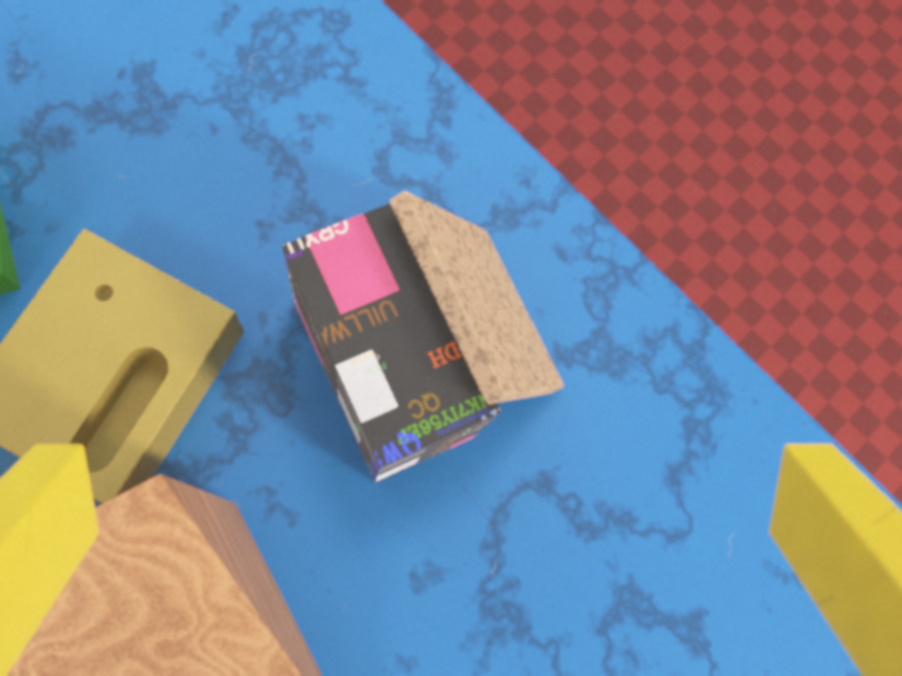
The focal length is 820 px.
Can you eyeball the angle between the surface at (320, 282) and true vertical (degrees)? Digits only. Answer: 90
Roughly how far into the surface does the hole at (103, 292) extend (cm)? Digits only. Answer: 0.4
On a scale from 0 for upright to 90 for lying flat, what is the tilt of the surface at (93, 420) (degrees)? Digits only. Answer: 1
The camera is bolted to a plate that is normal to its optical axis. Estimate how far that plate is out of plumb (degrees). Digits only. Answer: 74
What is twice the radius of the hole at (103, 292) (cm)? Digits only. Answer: 0.6
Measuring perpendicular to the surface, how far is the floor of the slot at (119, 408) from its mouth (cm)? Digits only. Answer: 1.5
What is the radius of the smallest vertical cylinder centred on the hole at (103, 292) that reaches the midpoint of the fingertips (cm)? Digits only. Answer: 11.4
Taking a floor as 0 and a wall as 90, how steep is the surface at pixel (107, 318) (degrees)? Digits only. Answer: 0
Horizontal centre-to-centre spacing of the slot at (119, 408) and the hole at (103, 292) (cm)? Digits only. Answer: 3.7
